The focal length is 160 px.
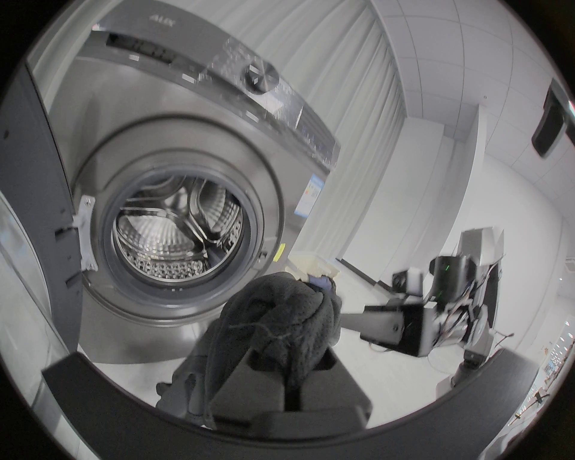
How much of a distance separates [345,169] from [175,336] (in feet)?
5.516

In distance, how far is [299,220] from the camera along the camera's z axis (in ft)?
1.440

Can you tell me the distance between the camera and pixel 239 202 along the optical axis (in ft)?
1.025

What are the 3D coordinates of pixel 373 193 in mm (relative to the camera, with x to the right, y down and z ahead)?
(1371, -572, 2236)

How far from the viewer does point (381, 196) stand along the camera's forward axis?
218.2 centimetres

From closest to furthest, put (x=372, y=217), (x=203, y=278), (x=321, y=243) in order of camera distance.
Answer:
1. (x=203, y=278)
2. (x=321, y=243)
3. (x=372, y=217)

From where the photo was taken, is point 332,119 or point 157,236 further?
point 332,119

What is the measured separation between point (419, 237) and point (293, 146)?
253.0cm

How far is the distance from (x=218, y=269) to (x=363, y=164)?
72.15 inches

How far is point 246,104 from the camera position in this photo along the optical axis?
0.676 feet

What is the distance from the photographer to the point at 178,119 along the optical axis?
6.59 inches

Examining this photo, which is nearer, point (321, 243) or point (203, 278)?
point (203, 278)

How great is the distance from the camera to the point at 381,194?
218.4 cm

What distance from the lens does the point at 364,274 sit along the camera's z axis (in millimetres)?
2270

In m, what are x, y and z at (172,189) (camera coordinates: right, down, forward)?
(-0.370, -0.131, 0.426)

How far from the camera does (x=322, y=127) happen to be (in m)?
0.331

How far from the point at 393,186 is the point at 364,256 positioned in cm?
120.6

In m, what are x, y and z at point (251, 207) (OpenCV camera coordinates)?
(-0.074, -0.046, 0.322)

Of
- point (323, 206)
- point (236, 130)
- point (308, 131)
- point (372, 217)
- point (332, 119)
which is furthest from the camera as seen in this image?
point (372, 217)

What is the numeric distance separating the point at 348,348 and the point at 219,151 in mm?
1142

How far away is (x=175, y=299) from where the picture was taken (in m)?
0.300

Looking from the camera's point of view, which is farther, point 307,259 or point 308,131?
point 307,259

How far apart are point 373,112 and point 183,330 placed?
2185 millimetres
